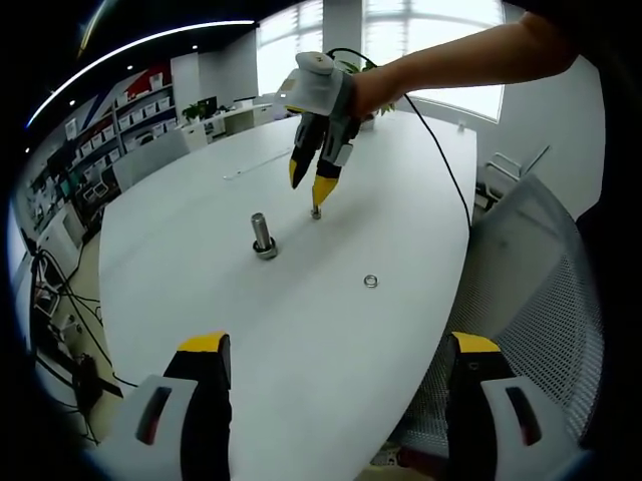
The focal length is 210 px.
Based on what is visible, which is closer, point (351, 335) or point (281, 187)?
point (351, 335)

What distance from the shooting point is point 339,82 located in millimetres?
181

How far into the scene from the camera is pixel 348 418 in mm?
145

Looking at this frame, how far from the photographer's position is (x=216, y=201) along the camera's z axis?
42.6 centimetres

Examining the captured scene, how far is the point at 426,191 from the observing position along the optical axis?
447 mm

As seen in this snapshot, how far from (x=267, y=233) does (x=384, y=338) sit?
19.7cm

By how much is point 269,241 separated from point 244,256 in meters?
0.051

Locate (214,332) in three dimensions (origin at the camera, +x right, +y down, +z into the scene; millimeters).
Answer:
(-138, 103, 207)

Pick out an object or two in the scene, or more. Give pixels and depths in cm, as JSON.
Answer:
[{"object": "single loose washer", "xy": [370, 282], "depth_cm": 26.4}]

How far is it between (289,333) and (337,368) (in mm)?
65

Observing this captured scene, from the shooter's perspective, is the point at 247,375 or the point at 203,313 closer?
the point at 247,375

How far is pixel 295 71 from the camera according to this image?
17.2 centimetres

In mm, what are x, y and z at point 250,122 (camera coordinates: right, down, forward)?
(-1185, -1785, 2572)

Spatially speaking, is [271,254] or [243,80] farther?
[243,80]

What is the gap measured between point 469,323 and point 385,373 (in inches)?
5.17

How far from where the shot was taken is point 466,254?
32.5cm

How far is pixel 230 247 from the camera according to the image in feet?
1.034

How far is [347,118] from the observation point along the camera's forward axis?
0.719 ft
